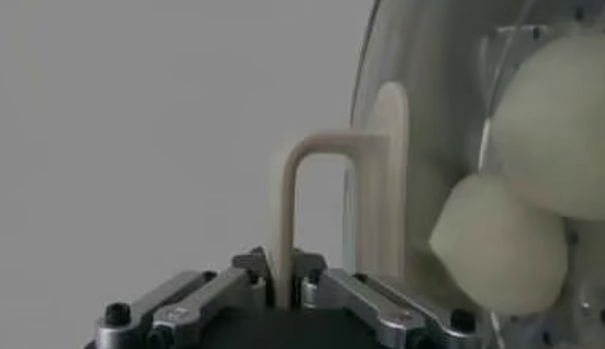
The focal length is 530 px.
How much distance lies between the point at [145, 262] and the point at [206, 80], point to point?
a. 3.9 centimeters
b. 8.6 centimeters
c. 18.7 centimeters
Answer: c
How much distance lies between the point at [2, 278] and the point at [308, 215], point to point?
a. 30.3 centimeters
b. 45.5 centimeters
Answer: a
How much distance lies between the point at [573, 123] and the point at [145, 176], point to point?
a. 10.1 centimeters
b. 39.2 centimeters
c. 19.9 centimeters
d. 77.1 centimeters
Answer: b
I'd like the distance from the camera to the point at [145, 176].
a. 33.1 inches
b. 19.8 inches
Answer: b
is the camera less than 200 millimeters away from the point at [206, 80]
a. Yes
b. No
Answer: b
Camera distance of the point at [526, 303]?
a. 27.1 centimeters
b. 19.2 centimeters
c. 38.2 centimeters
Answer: a
